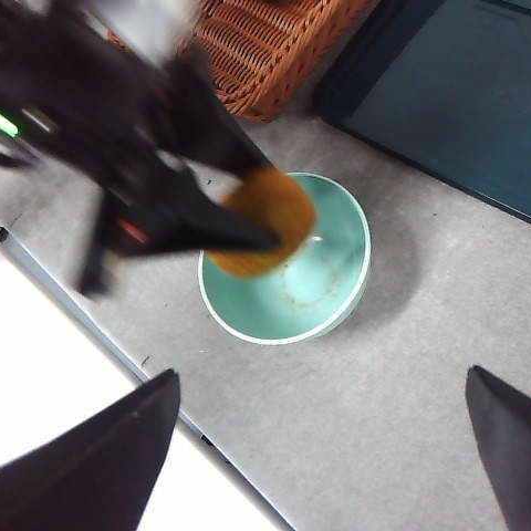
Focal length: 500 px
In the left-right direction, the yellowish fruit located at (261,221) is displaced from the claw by 3.3 cm left.
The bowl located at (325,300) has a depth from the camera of 36.2 cm.
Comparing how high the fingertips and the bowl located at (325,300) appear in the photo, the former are lower.
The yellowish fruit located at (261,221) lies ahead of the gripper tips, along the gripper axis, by 14.9 cm.
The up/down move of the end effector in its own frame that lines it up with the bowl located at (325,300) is 8.4 cm down.
